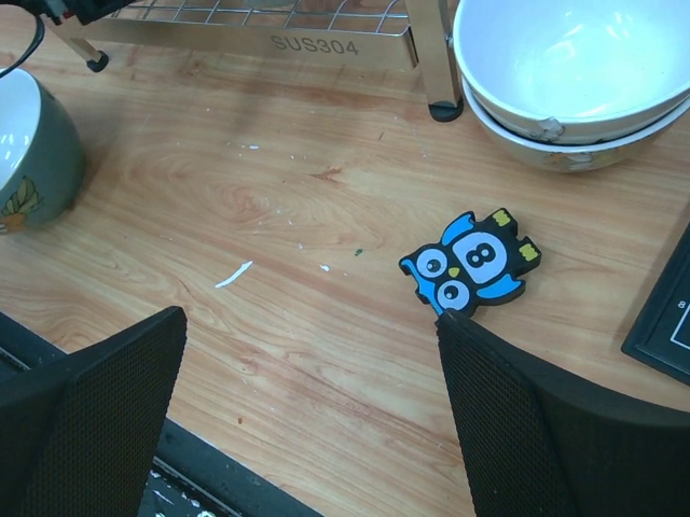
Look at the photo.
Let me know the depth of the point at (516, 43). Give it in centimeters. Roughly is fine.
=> 26 centimeters
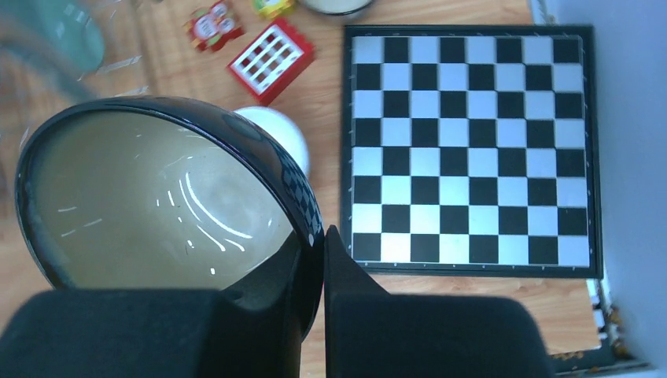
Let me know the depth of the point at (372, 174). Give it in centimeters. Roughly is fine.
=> 42 centimeters
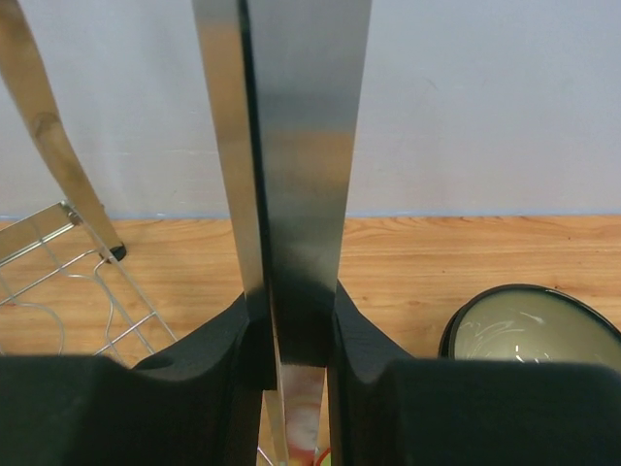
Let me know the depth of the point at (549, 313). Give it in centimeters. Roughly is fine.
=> 28 centimeters
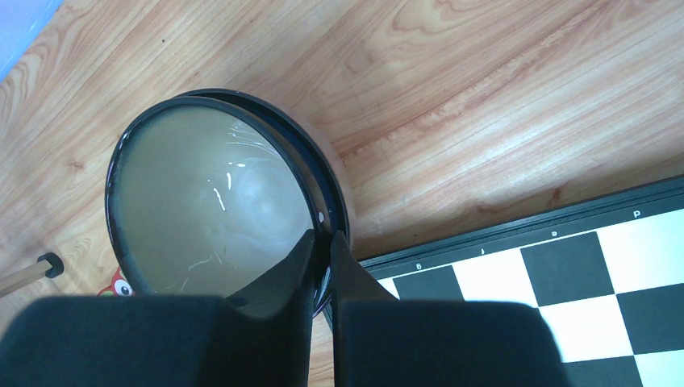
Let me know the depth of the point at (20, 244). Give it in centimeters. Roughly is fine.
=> 34 centimeters
